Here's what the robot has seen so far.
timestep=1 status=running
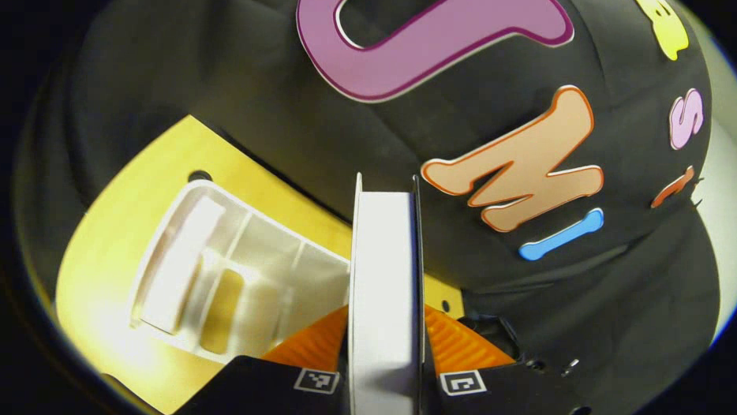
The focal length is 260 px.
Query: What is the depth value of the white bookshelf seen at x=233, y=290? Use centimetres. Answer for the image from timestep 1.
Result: about 38.2 cm
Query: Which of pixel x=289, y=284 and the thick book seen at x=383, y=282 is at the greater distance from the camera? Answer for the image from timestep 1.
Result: pixel x=289, y=284
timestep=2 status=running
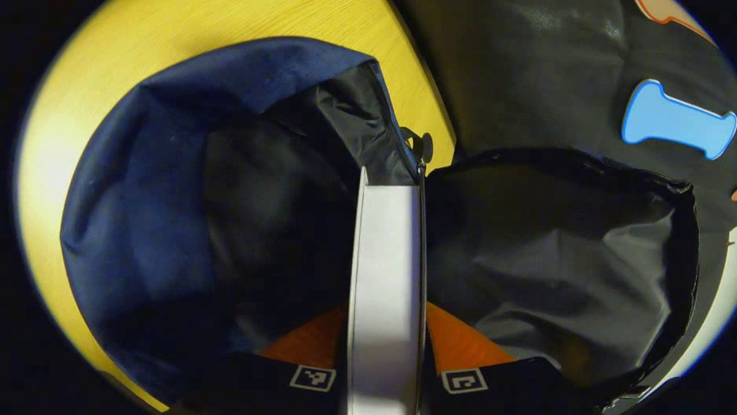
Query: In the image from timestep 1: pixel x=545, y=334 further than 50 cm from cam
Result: yes
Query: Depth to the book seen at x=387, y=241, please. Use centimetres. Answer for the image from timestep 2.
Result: about 13.6 cm
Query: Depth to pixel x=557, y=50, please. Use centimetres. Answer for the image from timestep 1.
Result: about 21.1 cm
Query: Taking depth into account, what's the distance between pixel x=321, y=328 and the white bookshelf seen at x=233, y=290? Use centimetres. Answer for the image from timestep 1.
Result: about 35.9 cm
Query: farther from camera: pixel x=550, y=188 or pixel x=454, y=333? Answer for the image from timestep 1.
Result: pixel x=550, y=188
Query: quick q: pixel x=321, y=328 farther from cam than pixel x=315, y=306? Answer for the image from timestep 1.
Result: no
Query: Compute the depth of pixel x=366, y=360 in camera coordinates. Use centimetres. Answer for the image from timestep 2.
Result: about 9.9 cm
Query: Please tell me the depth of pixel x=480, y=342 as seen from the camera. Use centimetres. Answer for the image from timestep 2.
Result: about 9.0 cm
